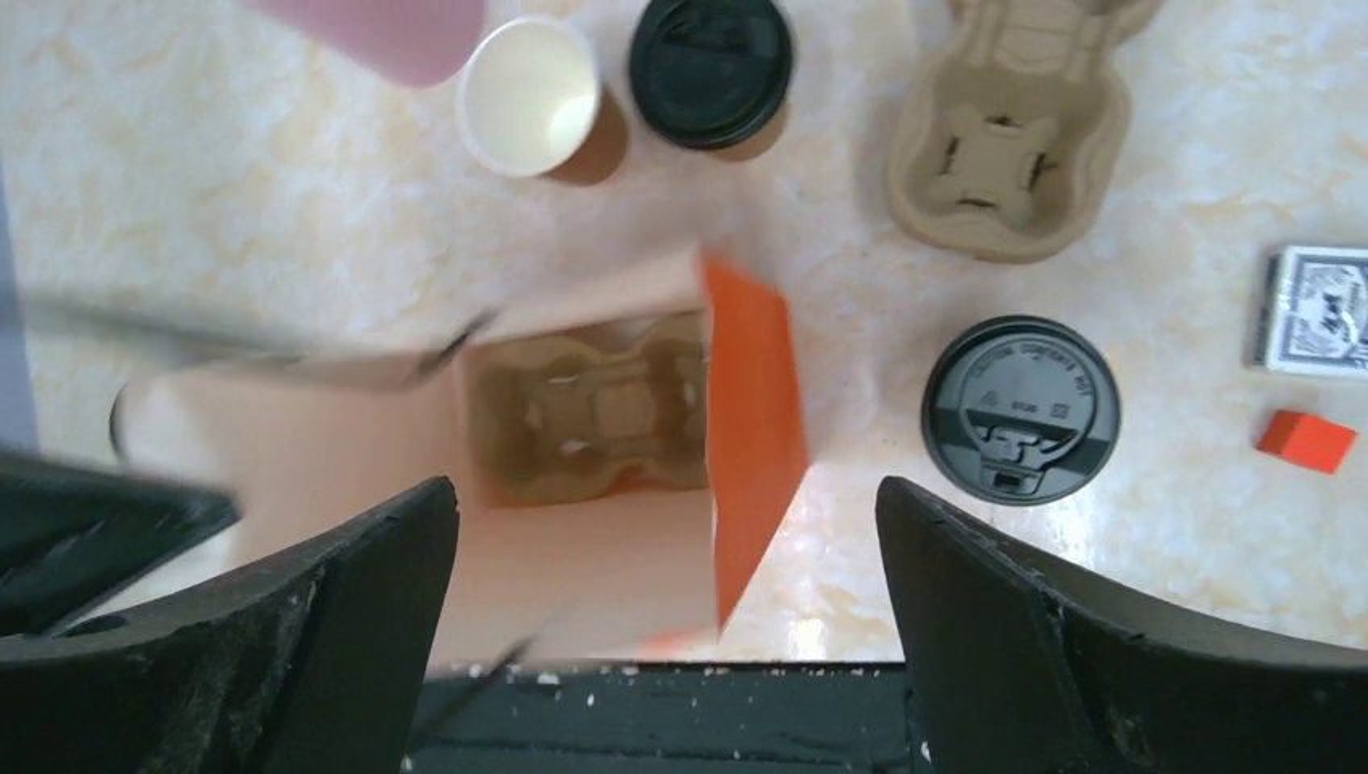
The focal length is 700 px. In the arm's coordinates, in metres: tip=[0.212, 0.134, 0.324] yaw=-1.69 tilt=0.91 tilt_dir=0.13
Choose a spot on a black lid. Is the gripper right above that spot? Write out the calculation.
Black lid: at (1023, 402)
Going straight down, the gripper lands at: (820, 423)
Offset right in the image ≈ 0.104 m
Offset up in the image ≈ 0.016 m
Image right, in the arm's axes = (cos(yaw), sin(yaw)) = (cos(-1.69), sin(-1.69)) = (-0.119, -0.993)
Image up, in the arm's axes = (-sin(yaw), cos(yaw)) = (0.993, -0.119)
Move = offset right × image right + offset up × image up = 0.104 × (-0.119, -0.993) + 0.016 × (0.993, -0.119) = (0.004, -0.105) m
New position = tip + move = (0.212, 0.134) + (0.004, -0.105) = (0.216, 0.029) m
Distance to move = √(0.004² + (-0.105)²) = 0.105 m
Lined up (within 0.02 m)? 0.105 ≥ 0.02, so no
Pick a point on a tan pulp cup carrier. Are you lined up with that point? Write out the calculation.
Tan pulp cup carrier: at (1013, 121)
Going straight down, the gripper lands at: (820, 423)
Offset right in the image ≈ 0.107 m
Offset up in the image ≈ 0.168 m
Image right, in the arm's axes = (cos(yaw), sin(yaw)) = (cos(-1.69), sin(-1.69)) = (-0.119, -0.993)
Image up, in the arm's axes = (-sin(yaw), cos(yaw)) = (0.993, -0.119)
Move = offset right × image right + offset up × image up = 0.107 × (-0.119, -0.993) + 0.168 × (0.993, -0.119) = (0.154, -0.126) m
New position = tip + move = (0.212, 0.134) + (0.154, -0.126) = (0.366, 0.008) m
Distance to move = √(0.154² + (-0.126)²) = 0.199 m
Lined up (within 0.02 m)? 0.199 ≥ 0.02, so no
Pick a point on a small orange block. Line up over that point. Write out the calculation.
Small orange block: at (1304, 439)
Going straight down, the gripper lands at: (820, 423)
Offset right in the image ≈ 0.250 m
Offset up in the image ≈ -0.001 m
Image right, in the arm's axes = (cos(yaw), sin(yaw)) = (cos(-1.69), sin(-1.69)) = (-0.119, -0.993)
Image up, in the arm's axes = (-sin(yaw), cos(yaw)) = (0.993, -0.119)
Move = offset right × image right + offset up × image up = 0.250 × (-0.119, -0.993) + (-0.001) × (0.993, -0.119) = (-0.031, -0.248) m
New position = tip + move = (0.212, 0.134) + (-0.031, -0.248) = (0.181, -0.114) m
Distance to move = √((-0.031)² + (-0.248)²) = 0.250 m
Lined up before the move (within 0.02 m)? 0.250 ≥ 0.02, so no
